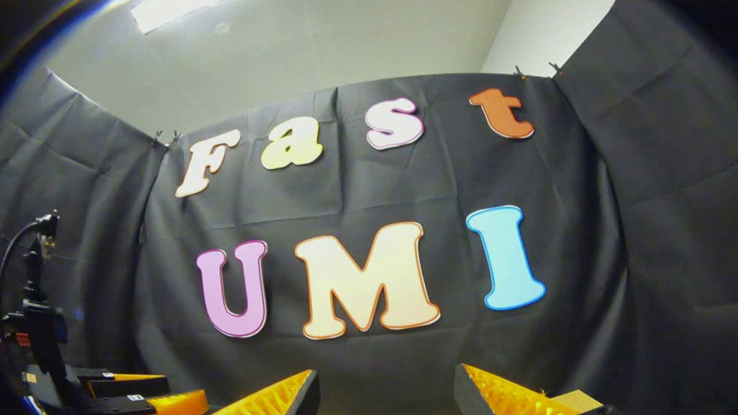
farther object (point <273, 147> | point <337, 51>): Point <337, 51>.
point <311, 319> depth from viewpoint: 67 cm.
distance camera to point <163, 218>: 82 cm.
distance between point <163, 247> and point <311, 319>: 65 cm.
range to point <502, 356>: 55 cm.
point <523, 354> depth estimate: 53 cm.
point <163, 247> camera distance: 79 cm.
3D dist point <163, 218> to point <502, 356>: 124 cm.
